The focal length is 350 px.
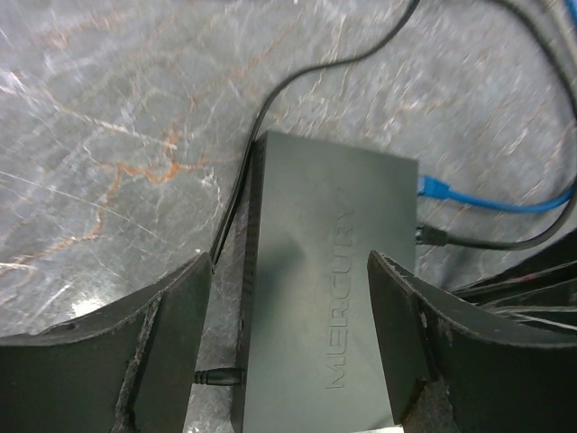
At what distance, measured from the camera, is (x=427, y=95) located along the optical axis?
0.256m

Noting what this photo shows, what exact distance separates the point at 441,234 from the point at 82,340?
0.719 ft

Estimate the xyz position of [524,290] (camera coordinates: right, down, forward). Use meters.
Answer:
(0.135, 0.043, 0.205)

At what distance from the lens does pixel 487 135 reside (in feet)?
0.903

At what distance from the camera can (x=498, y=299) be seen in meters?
0.215

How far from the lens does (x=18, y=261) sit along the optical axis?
162 mm

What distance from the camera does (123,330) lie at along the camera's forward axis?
74 mm

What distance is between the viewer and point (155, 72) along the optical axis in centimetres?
19.0

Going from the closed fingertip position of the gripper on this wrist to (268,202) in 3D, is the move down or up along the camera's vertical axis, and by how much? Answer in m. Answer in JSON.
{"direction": "up", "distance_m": 0.026}

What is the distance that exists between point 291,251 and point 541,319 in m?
0.156

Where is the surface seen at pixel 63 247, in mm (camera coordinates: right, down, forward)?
(-111, 14, 169)

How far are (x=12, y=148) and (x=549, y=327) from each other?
30.6 cm

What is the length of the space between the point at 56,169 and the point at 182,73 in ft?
0.268

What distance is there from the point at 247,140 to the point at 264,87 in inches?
1.36

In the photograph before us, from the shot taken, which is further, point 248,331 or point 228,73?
point 228,73

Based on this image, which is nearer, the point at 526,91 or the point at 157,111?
the point at 157,111

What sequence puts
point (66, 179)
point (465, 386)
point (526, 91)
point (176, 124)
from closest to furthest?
point (465, 386), point (66, 179), point (176, 124), point (526, 91)

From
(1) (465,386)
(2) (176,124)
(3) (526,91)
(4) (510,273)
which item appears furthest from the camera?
(3) (526,91)

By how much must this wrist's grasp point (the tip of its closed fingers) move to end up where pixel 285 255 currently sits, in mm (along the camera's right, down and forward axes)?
(-3, 1, 33)

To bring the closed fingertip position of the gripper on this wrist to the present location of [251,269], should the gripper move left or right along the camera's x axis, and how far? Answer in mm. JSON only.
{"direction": "left", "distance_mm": 20}

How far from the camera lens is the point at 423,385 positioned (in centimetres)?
8.8

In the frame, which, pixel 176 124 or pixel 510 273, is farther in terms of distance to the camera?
pixel 510 273

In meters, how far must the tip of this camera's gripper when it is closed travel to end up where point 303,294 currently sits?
0.042

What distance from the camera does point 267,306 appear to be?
177mm

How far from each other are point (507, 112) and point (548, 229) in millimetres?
102

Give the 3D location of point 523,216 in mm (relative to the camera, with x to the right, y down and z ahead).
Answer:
(186, -1, 283)

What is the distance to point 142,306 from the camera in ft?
0.295
